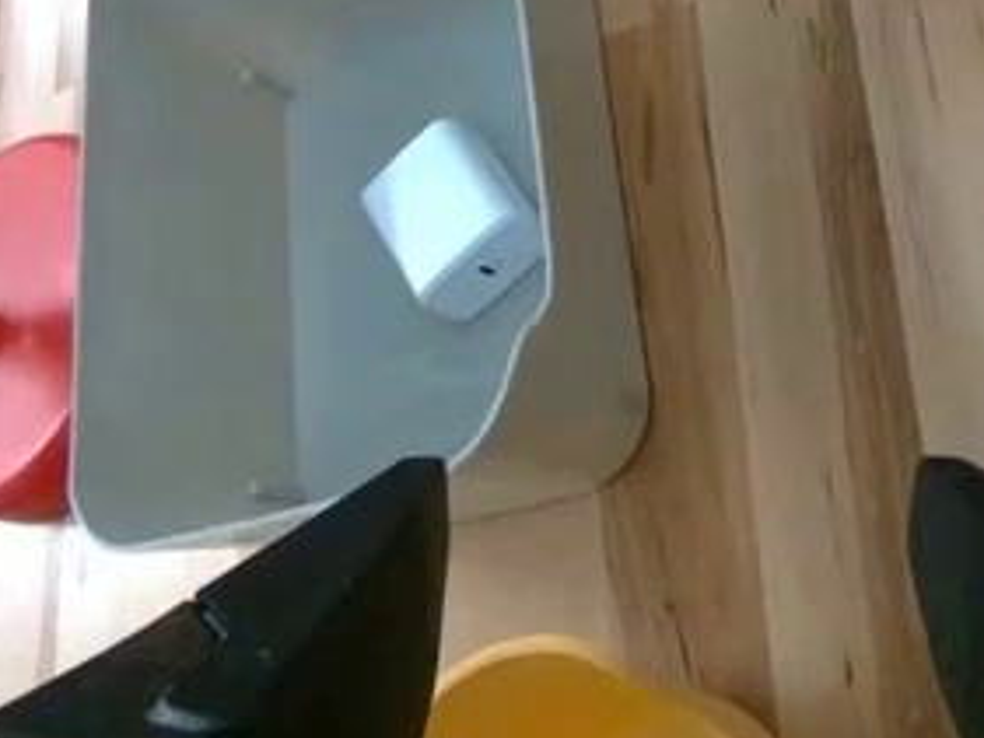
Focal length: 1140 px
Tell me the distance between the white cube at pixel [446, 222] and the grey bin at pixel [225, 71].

Approximately 118 millimetres.

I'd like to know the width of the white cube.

The white cube: about 42 millimetres.

